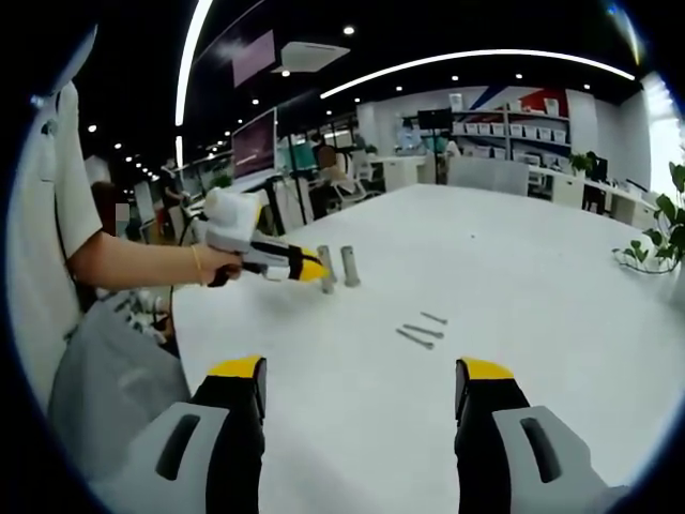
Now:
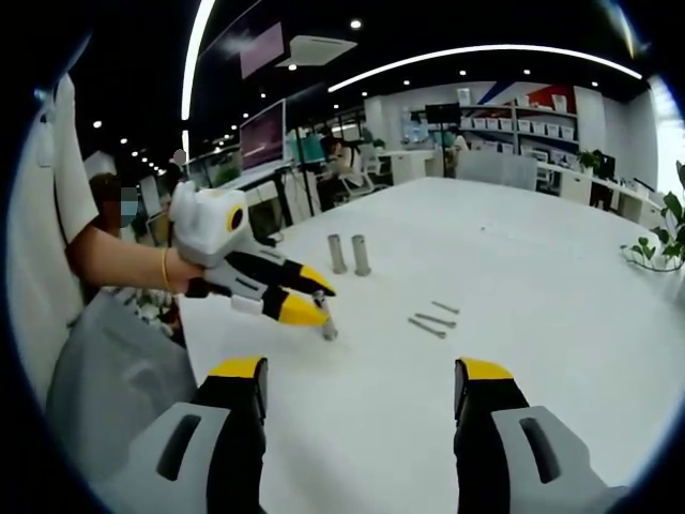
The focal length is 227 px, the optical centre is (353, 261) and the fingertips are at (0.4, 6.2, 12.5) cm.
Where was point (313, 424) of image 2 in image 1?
[306, 431]
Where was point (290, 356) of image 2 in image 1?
[283, 365]
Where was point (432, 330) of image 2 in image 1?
[420, 341]
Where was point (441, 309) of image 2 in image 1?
[429, 320]
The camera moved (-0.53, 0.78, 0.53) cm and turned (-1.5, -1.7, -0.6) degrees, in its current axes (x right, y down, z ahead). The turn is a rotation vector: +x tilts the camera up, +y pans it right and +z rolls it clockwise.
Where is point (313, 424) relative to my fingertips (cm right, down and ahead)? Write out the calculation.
Same point in image 1: (306, 431)
Lens distortion: too large to triangulate
Depth ≈ 16.1 cm
Right of the camera ≈ -3.6 cm
Down from the camera ≈ 14.5 cm
Offset = (right, down, depth) - fingertips = (-3.6, 14.5, 16.1) - (0.4, 6.2, 12.5) = (-4.0, 8.3, 3.6) cm
If I closed now, would that point be between the fingertips? no
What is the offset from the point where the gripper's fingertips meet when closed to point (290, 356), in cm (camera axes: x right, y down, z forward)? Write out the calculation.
Same point in image 1: (283, 365)
Lens distortion: too large to triangulate
Depth ≈ 23.8 cm
Right of the camera ≈ -7.3 cm
Down from the camera ≈ 10.9 cm
Offset = (right, down, depth) - fingertips = (-7.3, 10.9, 23.8) - (0.4, 6.2, 12.5) = (-7.7, 4.7, 11.3) cm
If I closed now, would that point be between the fingertips? no
